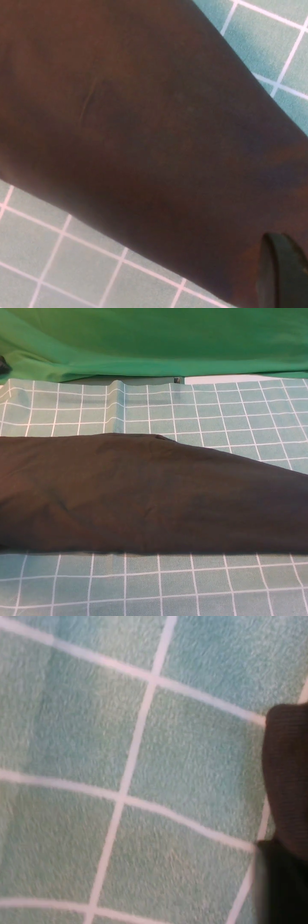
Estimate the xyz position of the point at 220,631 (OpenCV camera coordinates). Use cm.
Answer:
(2.0, -4.2, 11.8)

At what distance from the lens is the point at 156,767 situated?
126 millimetres

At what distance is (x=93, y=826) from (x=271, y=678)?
0.245 feet

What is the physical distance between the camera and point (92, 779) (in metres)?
0.13

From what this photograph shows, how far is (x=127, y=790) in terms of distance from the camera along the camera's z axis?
0.13 metres

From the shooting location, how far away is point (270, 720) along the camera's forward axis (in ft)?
0.39

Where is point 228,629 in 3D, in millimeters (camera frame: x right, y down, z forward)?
(23, -43, 118)

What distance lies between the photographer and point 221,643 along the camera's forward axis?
11.9 cm

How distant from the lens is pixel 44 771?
127 mm

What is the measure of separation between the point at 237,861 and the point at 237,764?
3.3cm

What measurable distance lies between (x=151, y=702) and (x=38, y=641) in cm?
3.8

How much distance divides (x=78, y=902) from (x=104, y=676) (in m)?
0.08

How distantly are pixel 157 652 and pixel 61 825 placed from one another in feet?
0.21

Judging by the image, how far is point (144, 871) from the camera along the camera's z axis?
0.432ft

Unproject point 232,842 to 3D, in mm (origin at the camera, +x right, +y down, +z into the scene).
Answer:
(27, 24, 129)

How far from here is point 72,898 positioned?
134mm

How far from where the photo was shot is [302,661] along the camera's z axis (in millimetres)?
118

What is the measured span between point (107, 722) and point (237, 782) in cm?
4.6
